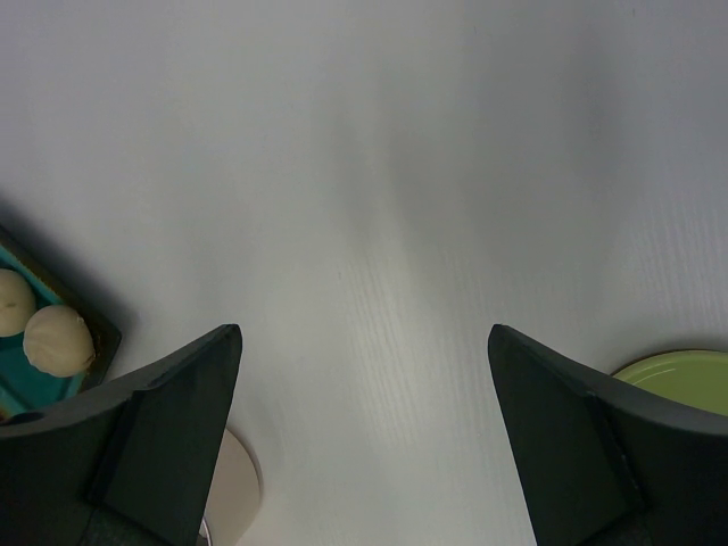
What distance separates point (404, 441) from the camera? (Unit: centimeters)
30 centimeters
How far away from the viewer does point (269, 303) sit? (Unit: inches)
12 inches
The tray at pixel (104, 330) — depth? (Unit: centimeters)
34 centimeters
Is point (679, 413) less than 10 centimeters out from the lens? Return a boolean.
true
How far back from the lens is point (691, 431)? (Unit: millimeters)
59 millimeters
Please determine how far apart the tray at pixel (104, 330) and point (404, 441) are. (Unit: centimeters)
24 centimeters
